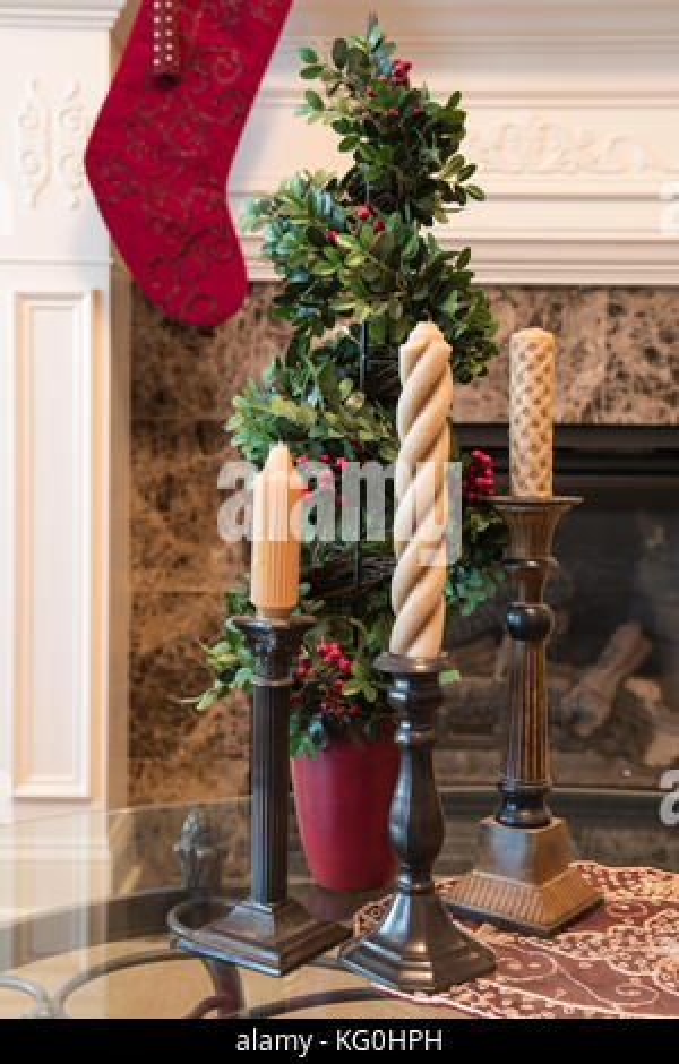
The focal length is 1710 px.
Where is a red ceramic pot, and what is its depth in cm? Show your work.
Position in the image: (347, 813)
Opposite edges: (347, 739), (347, 888)
Size in the image = 888 - 739 = 149 px
Physical size ≈ 11.3 cm
Distance from the camera = focal length × physical size / size in the image = 1710 × 11.3 / 149 = 129.7 cm
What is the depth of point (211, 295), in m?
2.101
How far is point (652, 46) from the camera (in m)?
2.170
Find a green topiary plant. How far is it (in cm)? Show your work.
Position in the image: (351, 365)
Opposite edges: (324, 745), (379, 26)
Size in the image = √((379 - 324)² + (745 - 26)²) = 721 px
Physical size ≈ 55.6 cm
Distance from the camera = focal length × physical size / size in the image = 1710 × 55.6 / 721 = 131.9 cm
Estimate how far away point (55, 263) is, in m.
2.112
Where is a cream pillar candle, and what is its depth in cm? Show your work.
Position in the image: (422, 494)
Opposite edges: (417, 655), (426, 322)
Size in the image = √((426 - 417)² + (655 - 322)²) = 333 px
Physical size ≈ 21.8 cm
Distance from the camera = focal length × physical size / size in the image = 1710 × 21.8 / 333 = 111.9 cm
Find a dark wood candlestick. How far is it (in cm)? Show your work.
Position in the image: (523, 811)
Opposite edges: (523, 929), (528, 499)
Size in the image = √((528 - 523)² + (929 - 499)²) = 430 px
Physical size ≈ 30.8 cm
Distance from the camera = focal length × physical size / size in the image = 1710 × 30.8 / 430 = 122.5 cm
